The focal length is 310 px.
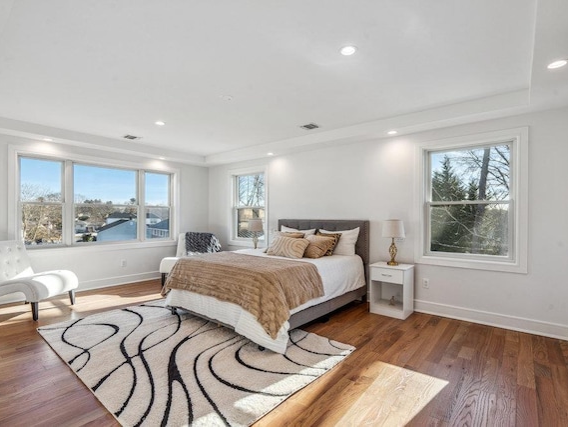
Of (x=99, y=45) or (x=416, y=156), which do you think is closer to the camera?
(x=99, y=45)

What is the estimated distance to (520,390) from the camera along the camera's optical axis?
227cm

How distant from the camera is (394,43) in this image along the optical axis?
2255mm

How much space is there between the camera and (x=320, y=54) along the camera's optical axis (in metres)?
2.41

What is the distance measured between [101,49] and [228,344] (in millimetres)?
2658

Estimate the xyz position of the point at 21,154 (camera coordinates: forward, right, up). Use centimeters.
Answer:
(447, -380, 85)

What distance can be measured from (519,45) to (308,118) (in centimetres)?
221

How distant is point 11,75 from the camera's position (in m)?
2.71

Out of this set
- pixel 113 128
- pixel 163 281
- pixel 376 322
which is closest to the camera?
pixel 376 322

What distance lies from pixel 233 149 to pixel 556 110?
180 inches

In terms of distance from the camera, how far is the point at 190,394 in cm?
213

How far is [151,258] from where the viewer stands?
5923 millimetres

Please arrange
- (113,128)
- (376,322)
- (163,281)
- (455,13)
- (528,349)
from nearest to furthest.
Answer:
(455,13)
(528,349)
(376,322)
(113,128)
(163,281)

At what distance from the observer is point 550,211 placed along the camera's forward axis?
3262 mm

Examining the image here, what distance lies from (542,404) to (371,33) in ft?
8.92

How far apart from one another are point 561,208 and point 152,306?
4796mm

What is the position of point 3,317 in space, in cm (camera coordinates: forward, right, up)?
(370, -337, -125)

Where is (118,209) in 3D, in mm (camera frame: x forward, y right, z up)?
(5594, -2986, 71)

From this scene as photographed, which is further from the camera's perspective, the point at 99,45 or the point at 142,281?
the point at 142,281

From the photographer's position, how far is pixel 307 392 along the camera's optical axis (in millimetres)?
2204

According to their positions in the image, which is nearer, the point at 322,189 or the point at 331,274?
the point at 331,274

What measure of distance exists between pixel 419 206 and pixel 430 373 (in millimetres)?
2152

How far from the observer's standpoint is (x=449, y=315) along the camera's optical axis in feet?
12.5
